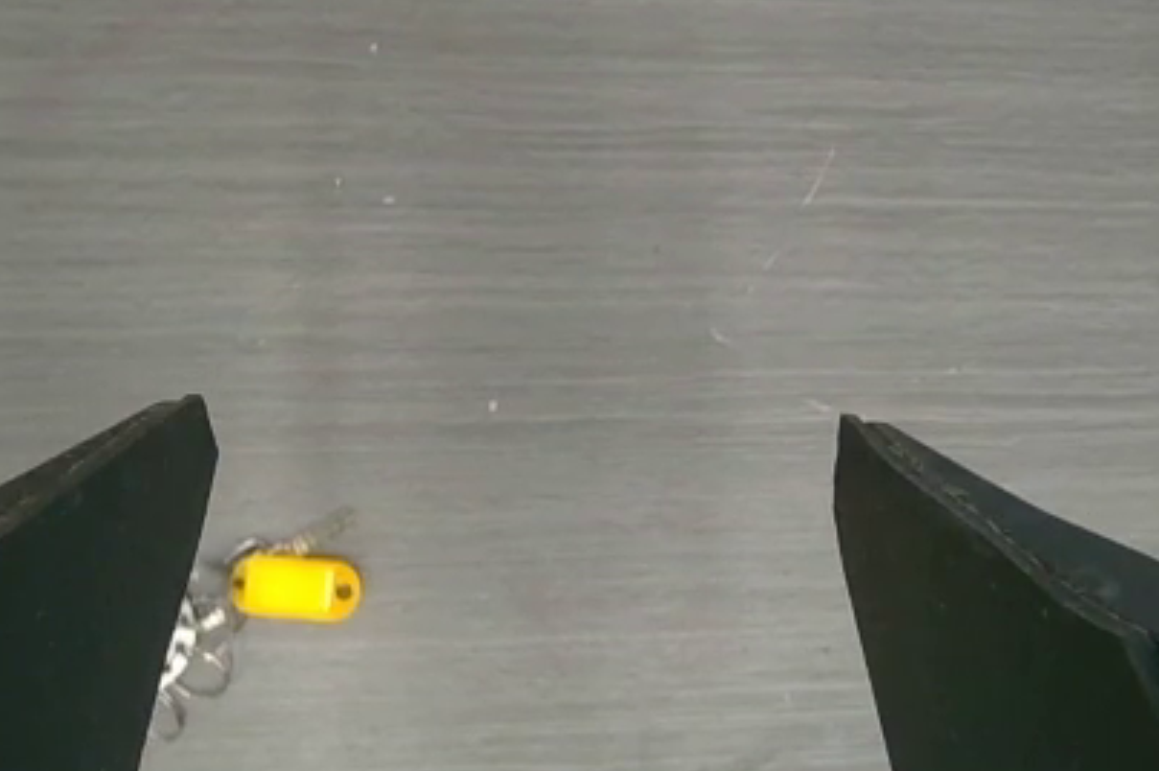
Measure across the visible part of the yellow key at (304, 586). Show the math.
Physical span ≈ 5.0 cm
Edges: (230, 582), (365, 591)
Span in pixels = √((365 − 230)² + (591 − 582)²) = 135 px
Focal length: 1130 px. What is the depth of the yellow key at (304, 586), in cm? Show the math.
Depth = focal length × physical span / span in pixels = 1130 × 5.0 / 135 = 41.9 cm
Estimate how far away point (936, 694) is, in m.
0.113
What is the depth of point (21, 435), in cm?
42.1
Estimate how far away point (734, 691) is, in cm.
43.4
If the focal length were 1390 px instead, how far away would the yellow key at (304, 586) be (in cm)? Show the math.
Depth = focal length × physical span / span in pixels = 1390 × 5.0 / 135 = 51.5 cm
